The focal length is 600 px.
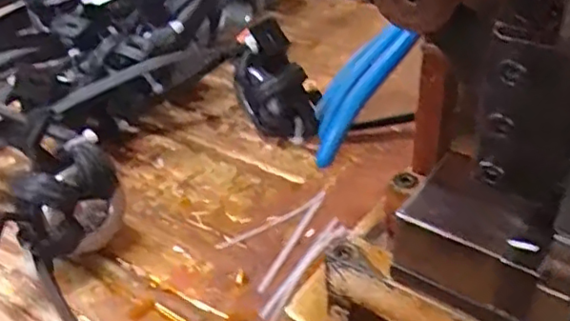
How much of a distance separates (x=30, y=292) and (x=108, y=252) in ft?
0.18

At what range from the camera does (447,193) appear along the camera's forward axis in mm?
266

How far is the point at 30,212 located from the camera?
1.256 feet

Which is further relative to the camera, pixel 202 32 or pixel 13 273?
pixel 202 32

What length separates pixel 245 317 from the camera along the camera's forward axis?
0.38 meters

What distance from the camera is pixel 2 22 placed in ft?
2.25

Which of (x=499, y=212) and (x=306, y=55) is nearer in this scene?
(x=499, y=212)

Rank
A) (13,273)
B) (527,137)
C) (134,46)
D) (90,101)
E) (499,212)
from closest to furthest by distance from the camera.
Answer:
(527,137) < (499,212) < (13,273) < (90,101) < (134,46)

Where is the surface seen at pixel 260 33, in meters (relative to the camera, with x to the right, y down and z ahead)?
(-0.020, -0.105, 0.495)

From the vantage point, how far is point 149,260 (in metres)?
0.42

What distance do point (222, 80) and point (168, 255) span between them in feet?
0.78

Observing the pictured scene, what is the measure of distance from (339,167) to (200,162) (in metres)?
0.12

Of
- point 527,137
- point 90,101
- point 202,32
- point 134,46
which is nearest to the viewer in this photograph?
point 527,137

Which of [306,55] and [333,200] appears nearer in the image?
[333,200]

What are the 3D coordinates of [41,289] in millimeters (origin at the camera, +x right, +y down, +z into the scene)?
(-165, 87, 405)

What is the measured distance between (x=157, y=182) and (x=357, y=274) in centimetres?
24.2

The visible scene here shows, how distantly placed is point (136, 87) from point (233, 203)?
0.12 m

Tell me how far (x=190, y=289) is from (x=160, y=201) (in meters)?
0.10

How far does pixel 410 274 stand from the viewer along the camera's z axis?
278 mm

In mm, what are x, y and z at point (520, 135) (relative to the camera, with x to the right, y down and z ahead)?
(78, -8, 198)

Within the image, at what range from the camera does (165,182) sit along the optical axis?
48.8cm

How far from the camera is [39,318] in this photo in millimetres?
389

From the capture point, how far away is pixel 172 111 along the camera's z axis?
55.8 centimetres
